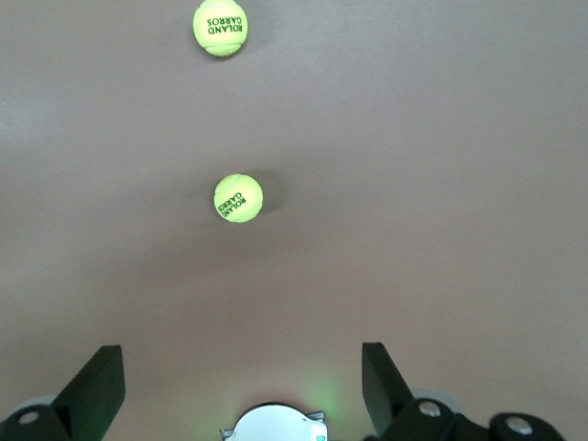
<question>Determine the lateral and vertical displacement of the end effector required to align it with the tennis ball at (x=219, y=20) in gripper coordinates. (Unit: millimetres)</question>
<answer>Left by 45mm, up by 238mm.</answer>
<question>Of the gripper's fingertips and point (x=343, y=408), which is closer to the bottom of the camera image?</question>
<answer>Point (x=343, y=408).</answer>
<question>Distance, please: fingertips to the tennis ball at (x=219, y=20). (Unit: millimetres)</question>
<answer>422mm.</answer>
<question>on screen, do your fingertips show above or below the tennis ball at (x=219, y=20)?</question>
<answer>Below.</answer>
